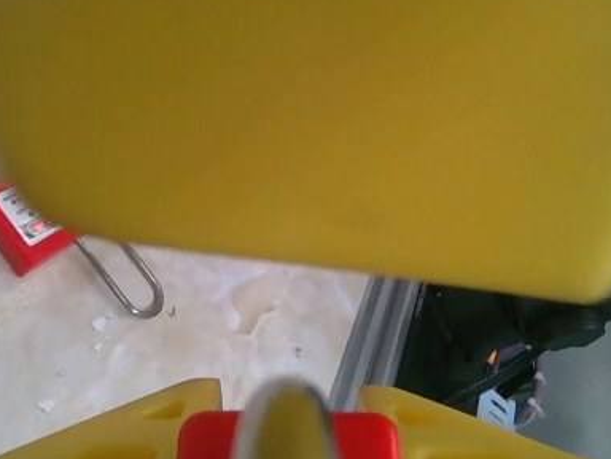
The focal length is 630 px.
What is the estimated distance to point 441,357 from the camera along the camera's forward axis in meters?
0.46

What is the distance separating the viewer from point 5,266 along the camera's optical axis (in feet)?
1.01

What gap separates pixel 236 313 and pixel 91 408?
10.3 cm

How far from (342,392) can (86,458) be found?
346 millimetres

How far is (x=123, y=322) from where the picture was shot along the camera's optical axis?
0.33 m

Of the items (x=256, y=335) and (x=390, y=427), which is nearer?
(x=390, y=427)

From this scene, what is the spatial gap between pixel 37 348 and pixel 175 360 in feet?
0.24

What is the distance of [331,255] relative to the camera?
0.04 m

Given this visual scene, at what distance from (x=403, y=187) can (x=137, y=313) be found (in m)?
0.32

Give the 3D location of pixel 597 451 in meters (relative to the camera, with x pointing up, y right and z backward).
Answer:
(-0.188, 0.248, -0.550)

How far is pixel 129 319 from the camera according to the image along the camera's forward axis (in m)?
0.34

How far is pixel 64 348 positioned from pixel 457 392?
0.28 meters

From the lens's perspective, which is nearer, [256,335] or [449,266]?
[449,266]

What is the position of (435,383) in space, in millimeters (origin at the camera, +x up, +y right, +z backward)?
(-108, 92, -454)

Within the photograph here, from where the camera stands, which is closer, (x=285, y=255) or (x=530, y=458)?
(x=285, y=255)

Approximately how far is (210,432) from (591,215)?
38 millimetres

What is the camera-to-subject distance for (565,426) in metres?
0.54

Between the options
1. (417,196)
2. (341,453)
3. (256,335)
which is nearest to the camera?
(417,196)

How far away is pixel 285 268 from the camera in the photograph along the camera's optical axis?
0.42m

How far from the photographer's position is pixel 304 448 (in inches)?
2.23

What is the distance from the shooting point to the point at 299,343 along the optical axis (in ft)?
1.31

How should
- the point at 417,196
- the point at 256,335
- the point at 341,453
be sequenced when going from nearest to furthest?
the point at 417,196, the point at 341,453, the point at 256,335

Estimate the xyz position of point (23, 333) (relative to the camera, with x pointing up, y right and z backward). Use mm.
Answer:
(-50, -137, -301)
